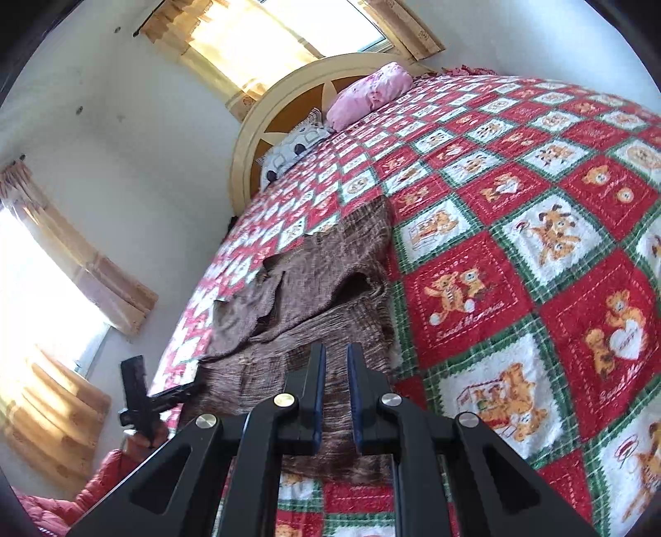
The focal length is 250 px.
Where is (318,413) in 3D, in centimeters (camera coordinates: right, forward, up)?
(-0.5, 7.3, -4.1)

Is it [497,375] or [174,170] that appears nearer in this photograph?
[497,375]

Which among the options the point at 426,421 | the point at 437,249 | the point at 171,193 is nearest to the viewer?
the point at 426,421

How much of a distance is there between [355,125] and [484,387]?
1.231 meters

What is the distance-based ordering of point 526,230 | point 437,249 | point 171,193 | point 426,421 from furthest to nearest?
1. point 171,193
2. point 437,249
3. point 526,230
4. point 426,421

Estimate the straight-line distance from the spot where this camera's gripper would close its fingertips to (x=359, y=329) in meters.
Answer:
0.087

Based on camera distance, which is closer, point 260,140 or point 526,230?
point 526,230

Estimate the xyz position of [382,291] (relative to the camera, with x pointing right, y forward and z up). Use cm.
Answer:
(4.5, 22.7, -0.7)

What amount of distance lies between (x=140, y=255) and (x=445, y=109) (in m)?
2.060

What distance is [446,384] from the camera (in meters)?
0.145

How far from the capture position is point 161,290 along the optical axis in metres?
1.587

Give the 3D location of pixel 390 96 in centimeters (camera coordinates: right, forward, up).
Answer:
(29.8, 102.9, 97.5)

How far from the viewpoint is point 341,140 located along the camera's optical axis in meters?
1.028

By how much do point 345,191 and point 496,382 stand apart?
0.481 m

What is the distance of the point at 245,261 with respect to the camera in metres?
0.670

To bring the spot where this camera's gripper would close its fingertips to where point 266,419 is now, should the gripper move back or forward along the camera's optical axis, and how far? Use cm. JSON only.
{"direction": "back", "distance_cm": 6.4}

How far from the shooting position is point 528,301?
0.133 metres

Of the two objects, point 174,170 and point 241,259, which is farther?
point 174,170

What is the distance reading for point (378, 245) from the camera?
266mm

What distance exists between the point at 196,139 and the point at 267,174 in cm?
83.4

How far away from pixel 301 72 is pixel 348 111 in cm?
57.6

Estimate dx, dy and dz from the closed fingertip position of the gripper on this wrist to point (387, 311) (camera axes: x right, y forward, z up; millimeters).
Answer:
(46, 82, 13)

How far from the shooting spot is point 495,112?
13.26 inches

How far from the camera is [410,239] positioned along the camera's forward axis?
0.264 metres

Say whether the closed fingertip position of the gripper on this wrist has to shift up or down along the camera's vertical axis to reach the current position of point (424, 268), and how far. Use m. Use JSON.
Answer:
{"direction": "up", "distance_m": 0.050}

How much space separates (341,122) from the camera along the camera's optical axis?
1.207 m

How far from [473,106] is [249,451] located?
0.667m
